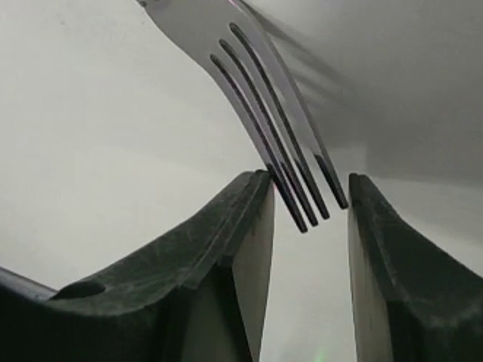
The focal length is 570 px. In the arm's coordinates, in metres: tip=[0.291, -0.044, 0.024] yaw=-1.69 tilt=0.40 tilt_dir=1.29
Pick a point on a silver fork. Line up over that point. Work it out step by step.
Silver fork: at (205, 18)
Where the gripper would land: (318, 161)
Gap right in the image: about -0.030 m
Gap up in the image: about 0.038 m
Image right, in the arm's axes = (cos(yaw), sin(yaw)) = (cos(-1.69), sin(-1.69)) = (-0.119, -0.993)
Image up, in the arm's axes = (-sin(yaw), cos(yaw)) = (0.993, -0.119)
Move = gap right * image right + gap up * image up = -0.030 * (-0.119, -0.993) + 0.038 * (0.993, -0.119) = (0.041, 0.025) m
Target = tip + move = (0.291, -0.044) + (0.041, 0.025) = (0.332, -0.019) m
Distance to move = sqrt(0.041^2 + 0.025^2) = 0.048 m
Lined up to begin with (within 0.02 m)? 0.048 >= 0.02, so no
